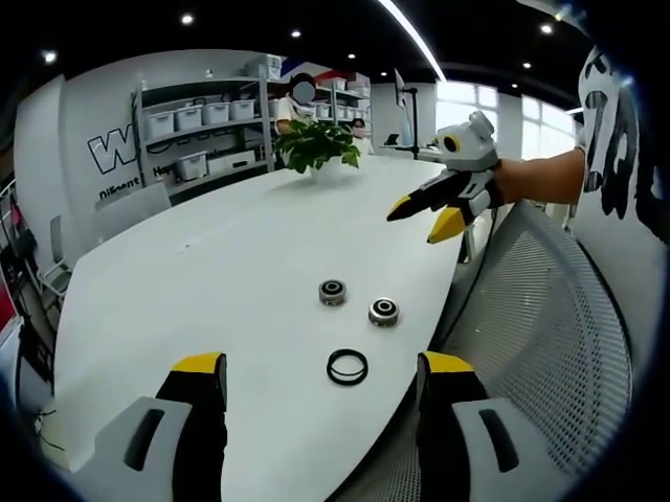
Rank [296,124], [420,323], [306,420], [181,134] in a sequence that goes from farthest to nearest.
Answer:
[181,134] > [296,124] > [420,323] > [306,420]

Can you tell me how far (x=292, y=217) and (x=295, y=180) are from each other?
51.2cm

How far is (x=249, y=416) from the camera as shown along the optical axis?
0.576ft

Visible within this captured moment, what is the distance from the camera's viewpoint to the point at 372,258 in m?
0.42

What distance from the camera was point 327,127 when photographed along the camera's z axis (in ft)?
2.73

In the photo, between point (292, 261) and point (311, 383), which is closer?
point (311, 383)

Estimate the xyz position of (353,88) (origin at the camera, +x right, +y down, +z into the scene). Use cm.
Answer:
(43.6, -325.0, 342.1)

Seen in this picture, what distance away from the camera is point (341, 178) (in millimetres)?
1045

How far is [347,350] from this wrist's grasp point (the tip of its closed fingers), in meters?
0.14

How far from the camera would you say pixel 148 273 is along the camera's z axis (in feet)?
1.33

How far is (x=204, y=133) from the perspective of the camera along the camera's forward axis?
215.2cm

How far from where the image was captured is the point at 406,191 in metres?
0.82

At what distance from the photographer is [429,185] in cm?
27.5

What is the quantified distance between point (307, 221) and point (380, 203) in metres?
0.26

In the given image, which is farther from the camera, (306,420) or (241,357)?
(241,357)

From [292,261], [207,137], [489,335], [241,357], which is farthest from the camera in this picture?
[207,137]

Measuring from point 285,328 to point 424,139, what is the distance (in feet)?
18.47

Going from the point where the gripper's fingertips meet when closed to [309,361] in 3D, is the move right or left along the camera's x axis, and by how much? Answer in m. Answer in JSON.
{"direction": "left", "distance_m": 0.029}

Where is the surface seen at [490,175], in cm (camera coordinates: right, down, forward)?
(20.1, -10.0, 21.3)

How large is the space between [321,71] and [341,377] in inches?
189.70

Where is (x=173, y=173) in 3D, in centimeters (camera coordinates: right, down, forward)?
(-186.5, -96.8, 200.6)

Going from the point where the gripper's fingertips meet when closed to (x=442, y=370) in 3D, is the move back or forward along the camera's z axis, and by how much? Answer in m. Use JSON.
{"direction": "back", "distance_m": 0.030}

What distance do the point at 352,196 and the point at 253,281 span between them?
0.52 m

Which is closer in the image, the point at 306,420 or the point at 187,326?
the point at 306,420

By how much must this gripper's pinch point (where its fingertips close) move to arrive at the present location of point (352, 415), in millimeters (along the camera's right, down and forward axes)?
(18, 104, 65)

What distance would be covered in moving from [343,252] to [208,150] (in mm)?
2811

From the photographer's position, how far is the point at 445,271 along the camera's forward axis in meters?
0.37
